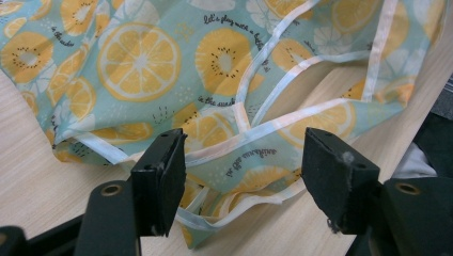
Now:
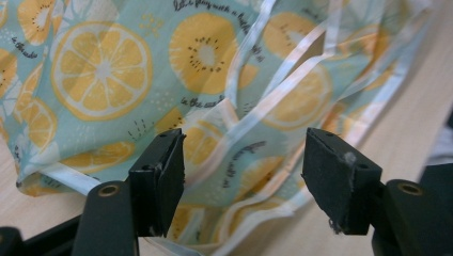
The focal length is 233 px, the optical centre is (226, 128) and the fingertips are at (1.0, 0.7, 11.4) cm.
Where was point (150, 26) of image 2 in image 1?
[183, 32]
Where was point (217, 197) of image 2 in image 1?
[218, 180]
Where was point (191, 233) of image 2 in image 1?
[196, 207]
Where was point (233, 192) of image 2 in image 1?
[234, 183]
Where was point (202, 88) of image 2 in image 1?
[217, 89]
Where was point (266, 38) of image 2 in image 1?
[274, 54]
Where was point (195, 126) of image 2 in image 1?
[211, 116]
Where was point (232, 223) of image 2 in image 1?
[231, 204]
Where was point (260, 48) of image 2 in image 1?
[267, 60]
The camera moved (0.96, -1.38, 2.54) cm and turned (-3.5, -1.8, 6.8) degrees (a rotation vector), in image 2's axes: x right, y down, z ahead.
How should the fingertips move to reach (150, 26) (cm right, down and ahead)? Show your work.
Same point in image 1: (183, 32)
Lens distortion: small
Corrected for the turn = (183, 32) rotated by (3.5, 1.8, -6.8) degrees = (177, 21)
Shift in x = 177 − 150 = 27 px
Pixels from centre = 177 − 226 = -49 px
Depth = (focal length × move right − pixels from centre × move ahead) ÷ shift = (233 × 0.96 − (-49) × 2.54) ÷ 27 = (223.68 − (-124.46)) ÷ 27 = 348.14 ÷ 27 = 12.9 cm
Right of the camera = (x − centre x) × depth ÷ focal length = (150 − 226) × 12.9 ÷ 233 = -4.2 cm
Down from the camera = (y − centre y) × depth ÷ focal length = (26 − 128) × 12.9 ÷ 233 = -5.6 cm
Offset = (right, down, depth) − fingertips = (-4.2, -5.6, 12.9) − (1.0, 0.7, 11.4) = (-5.2, -6.3, 1.5) cm
Between the fingers? no
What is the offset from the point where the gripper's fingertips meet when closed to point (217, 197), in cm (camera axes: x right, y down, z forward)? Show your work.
Same point in image 1: (218, 180)
Lens distortion: small
Corrected for the turn = (218, 180) rotated by (3.5, 1.8, -6.8) degrees = (231, 165)
Shift in y = 165 − 197 = -32 px
Pixels from centre = 165 − 128 = 37 px
Depth = (focal length × move down − pixels from centre × move ahead) ÷ shift = (233 × (-1.38) − 37 × 2.54) ÷ (-32) = (-321.54 − 93.98) ÷ (-32) = -415.52 ÷ (-32) = 13.0 cm
Right of the camera = (x − centre x) × depth ÷ focal length = (217 − 226) × 13.0 ÷ 233 = -0.5 cm
Down from the camera = (y − centre y) × depth ÷ focal length = (197 − 128) × 13.0 ÷ 233 = 3.8 cm
Offset = (right, down, depth) − fingertips = (-0.5, 3.8, 13.0) − (1.0, 0.7, 11.4) = (-1.5, 3.1, 1.6) cm
Between the fingers? no
